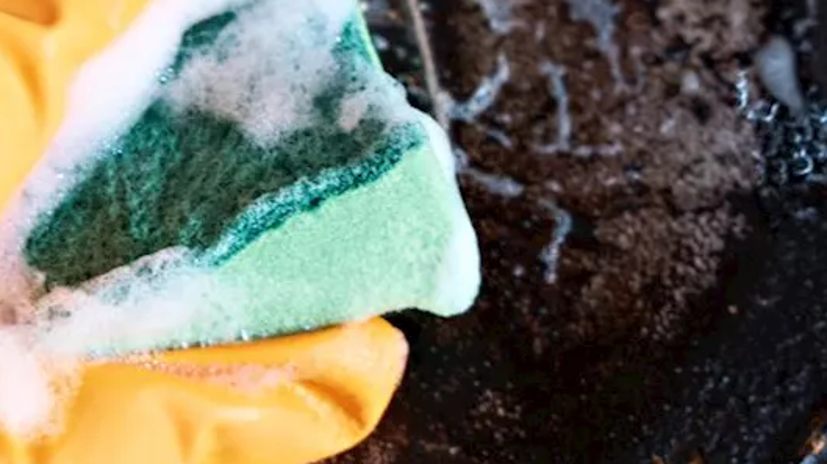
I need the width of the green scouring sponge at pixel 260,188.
~65 millimeters

